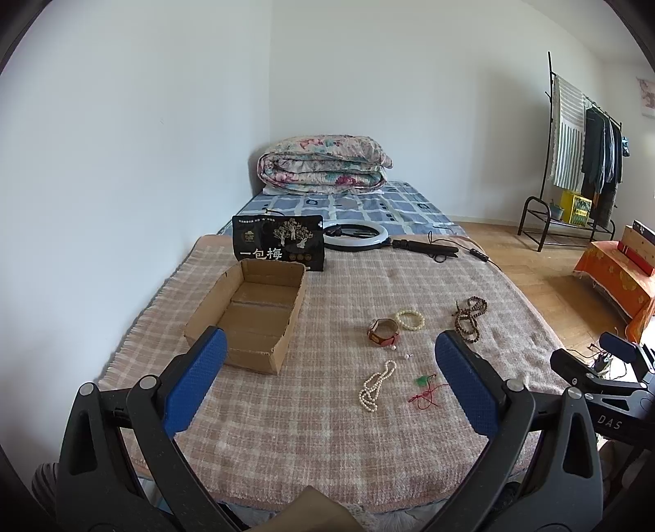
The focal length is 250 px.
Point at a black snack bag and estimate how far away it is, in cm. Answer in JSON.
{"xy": [292, 239], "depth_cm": 61.3}
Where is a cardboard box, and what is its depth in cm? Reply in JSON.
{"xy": [253, 302], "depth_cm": 51.5}
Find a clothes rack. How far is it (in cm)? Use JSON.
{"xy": [540, 215], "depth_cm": 147.8}
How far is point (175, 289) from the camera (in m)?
0.542
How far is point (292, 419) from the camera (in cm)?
29.8
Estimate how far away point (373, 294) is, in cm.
55.5
